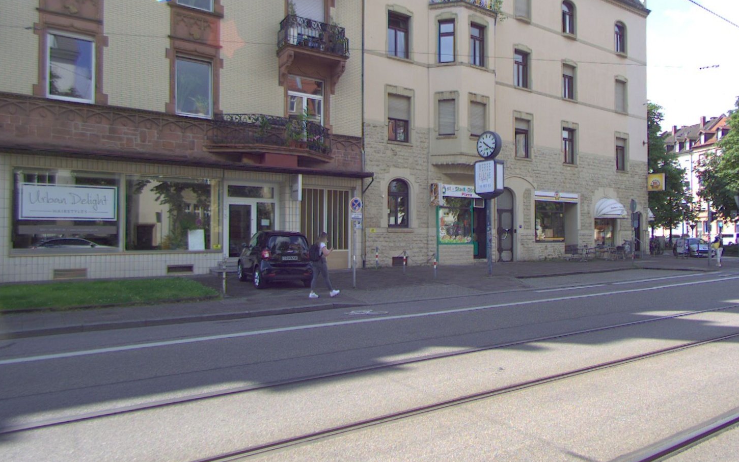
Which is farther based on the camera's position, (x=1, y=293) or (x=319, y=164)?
(x=319, y=164)

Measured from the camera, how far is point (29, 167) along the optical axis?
1526 cm

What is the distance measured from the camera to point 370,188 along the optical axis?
20.5 m

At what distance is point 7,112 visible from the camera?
14.4m

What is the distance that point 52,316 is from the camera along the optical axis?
936cm

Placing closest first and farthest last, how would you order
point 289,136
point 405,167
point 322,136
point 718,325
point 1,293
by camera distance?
point 718,325 < point 1,293 < point 289,136 < point 322,136 < point 405,167

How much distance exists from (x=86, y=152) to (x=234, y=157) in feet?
14.6

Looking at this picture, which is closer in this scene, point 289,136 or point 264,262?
point 264,262

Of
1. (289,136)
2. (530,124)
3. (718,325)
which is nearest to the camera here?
(718,325)

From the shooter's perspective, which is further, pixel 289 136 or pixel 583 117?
pixel 583 117

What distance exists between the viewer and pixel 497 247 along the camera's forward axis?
24.7m

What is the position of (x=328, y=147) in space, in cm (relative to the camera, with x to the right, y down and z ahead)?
(-157, -310, 1950)

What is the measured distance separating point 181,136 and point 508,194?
51.3 ft

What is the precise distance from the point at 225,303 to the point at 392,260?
11.0 metres

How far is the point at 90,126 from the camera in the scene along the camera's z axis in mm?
15425

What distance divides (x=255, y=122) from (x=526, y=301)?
37.0 feet

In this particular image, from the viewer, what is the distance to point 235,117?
17.5 m

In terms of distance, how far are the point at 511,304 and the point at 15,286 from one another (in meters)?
11.1

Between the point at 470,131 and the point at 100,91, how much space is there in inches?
564

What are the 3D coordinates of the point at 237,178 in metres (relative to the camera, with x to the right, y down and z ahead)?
(-4.74, -1.82, 18.30)

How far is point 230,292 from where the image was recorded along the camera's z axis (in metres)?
12.4

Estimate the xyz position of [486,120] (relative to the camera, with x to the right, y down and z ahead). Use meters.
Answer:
(5.33, -4.79, 22.35)

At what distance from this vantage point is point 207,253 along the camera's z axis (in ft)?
56.3
